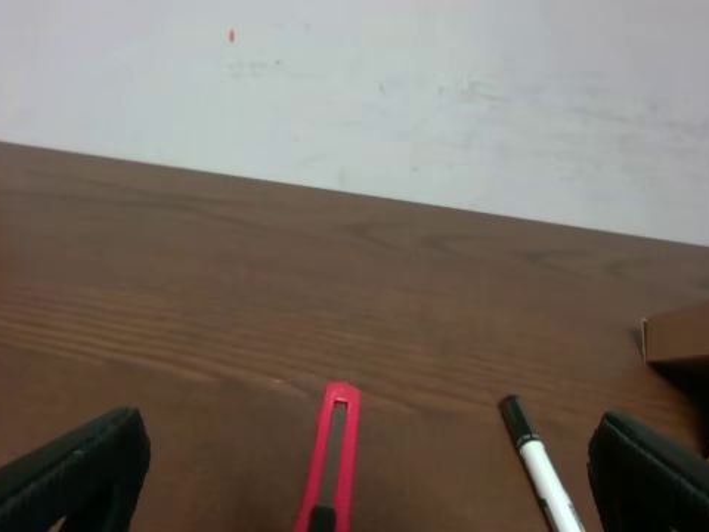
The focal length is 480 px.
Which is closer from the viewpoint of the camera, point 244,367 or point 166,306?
point 244,367

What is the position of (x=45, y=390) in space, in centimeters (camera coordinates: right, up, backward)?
(-19.6, -7.9, -30.5)

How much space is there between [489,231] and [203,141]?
0.379 meters

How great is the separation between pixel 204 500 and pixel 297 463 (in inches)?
2.10

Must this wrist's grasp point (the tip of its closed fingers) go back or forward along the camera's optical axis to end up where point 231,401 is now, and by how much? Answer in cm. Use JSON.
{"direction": "forward", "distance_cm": 21.9}

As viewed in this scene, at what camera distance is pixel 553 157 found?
0.578 meters

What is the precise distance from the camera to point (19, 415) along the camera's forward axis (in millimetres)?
287

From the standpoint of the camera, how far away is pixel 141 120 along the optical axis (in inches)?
24.27

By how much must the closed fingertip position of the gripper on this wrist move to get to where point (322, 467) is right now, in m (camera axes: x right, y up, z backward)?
(-0.019, -0.082, -0.180)

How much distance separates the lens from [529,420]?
31.1cm

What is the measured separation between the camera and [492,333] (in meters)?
0.407

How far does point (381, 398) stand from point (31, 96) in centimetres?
60.3

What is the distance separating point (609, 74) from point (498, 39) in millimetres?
131

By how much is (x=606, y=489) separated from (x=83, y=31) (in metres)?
0.686

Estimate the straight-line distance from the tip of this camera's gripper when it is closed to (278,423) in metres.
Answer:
0.223

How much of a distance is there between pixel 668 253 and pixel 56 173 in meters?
0.754

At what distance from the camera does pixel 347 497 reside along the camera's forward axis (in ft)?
0.850

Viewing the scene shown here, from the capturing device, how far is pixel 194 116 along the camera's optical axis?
605 millimetres

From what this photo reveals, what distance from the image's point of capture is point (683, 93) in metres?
0.526

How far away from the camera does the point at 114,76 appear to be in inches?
23.29

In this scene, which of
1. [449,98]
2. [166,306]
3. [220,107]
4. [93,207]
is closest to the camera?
[166,306]

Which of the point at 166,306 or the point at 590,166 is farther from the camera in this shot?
the point at 590,166

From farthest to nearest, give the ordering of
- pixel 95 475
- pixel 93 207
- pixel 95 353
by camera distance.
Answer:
pixel 93 207 > pixel 95 353 > pixel 95 475

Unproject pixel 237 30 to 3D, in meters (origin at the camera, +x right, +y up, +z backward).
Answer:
(-0.134, 0.270, -0.550)

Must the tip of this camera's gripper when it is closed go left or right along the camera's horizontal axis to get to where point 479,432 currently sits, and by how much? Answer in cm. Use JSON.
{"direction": "right", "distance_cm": 8.1}

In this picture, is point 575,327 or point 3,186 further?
point 3,186

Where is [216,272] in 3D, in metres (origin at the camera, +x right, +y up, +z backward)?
(-0.126, -0.006, -0.441)
